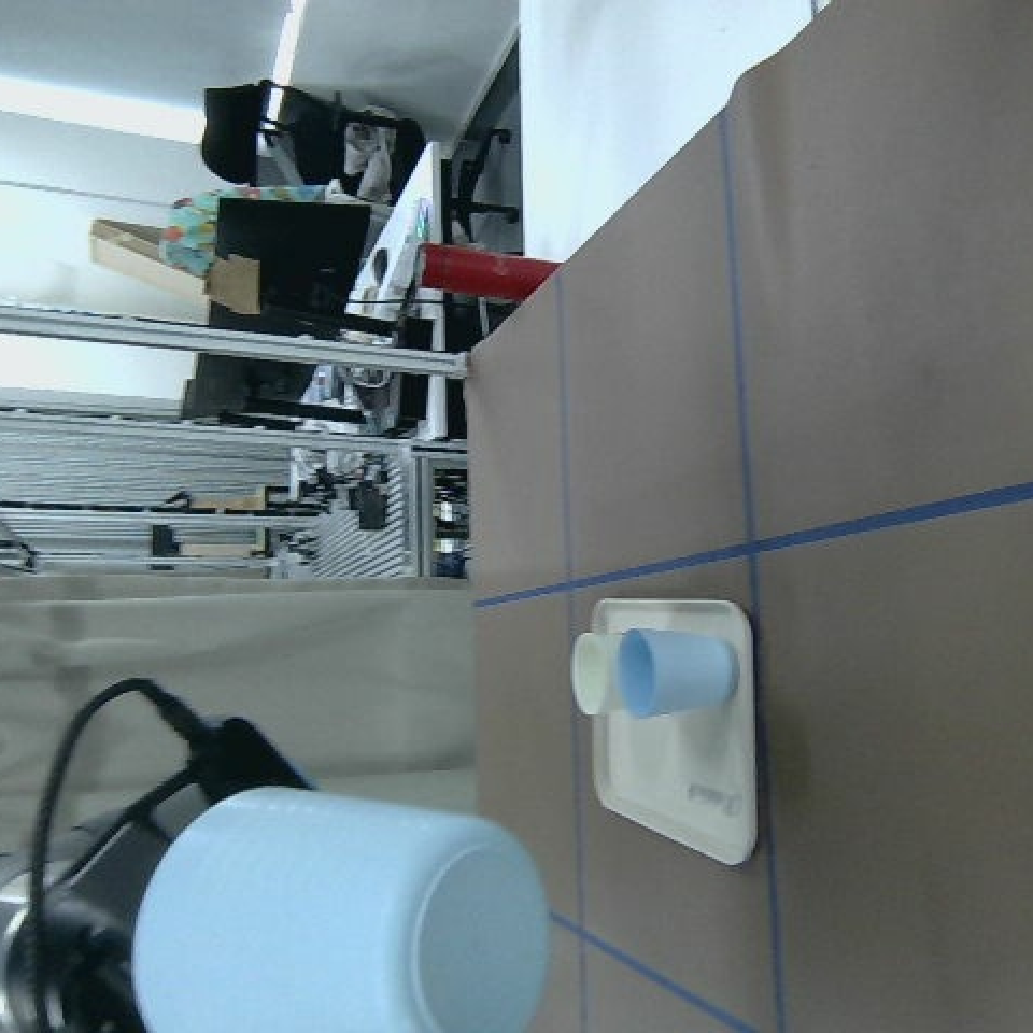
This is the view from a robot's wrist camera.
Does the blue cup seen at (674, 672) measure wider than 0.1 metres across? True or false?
false

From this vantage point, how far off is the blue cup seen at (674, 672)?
Roughly 80.8 centimetres from the viewpoint.

